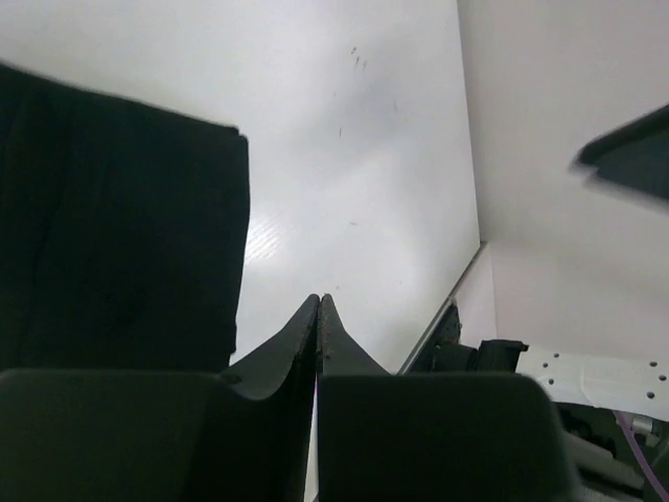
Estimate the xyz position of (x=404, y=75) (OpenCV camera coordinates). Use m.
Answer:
(0.086, -0.221, 0.504)

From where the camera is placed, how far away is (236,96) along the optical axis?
31.0cm

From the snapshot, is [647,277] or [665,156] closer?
[665,156]

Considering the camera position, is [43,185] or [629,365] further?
[629,365]

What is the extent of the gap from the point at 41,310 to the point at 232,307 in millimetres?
131

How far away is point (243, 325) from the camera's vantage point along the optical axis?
0.338 meters

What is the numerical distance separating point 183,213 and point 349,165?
209 millimetres

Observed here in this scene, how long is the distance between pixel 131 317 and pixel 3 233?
0.082m

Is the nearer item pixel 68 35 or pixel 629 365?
pixel 68 35

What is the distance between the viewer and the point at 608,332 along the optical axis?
778 millimetres

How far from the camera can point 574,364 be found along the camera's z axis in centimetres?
49.5

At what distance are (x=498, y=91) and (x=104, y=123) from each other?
0.612 meters

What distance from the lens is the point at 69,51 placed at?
220 mm

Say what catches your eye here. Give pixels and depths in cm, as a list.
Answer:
- clothing [116, 231]: 24.1 cm

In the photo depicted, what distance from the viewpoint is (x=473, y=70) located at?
661mm

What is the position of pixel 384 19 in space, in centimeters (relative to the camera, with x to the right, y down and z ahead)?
(5.6, -26.5, 45.8)

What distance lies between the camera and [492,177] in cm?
74.2

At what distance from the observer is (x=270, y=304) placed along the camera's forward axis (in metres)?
0.360
